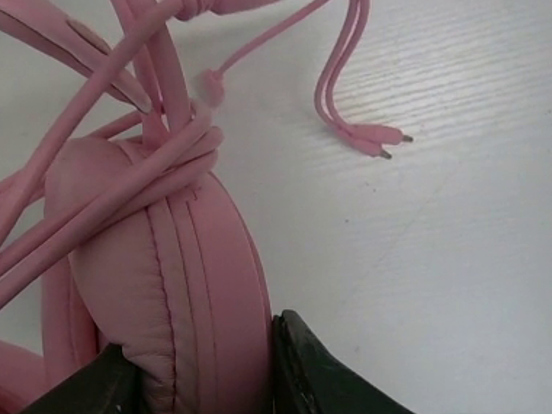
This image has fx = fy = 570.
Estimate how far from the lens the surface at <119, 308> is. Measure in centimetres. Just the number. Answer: 10.9
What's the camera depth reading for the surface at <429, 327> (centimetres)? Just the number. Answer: 31.9
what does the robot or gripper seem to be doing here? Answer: it seems to be gripping or picking up a padded item with cords wrapped around it.
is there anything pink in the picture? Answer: yes, there is
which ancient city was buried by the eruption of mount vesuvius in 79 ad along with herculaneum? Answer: it was pompeii.
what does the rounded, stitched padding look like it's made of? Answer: it looks like soft leather or faux leather.
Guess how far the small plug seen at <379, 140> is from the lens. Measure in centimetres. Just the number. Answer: 30.0
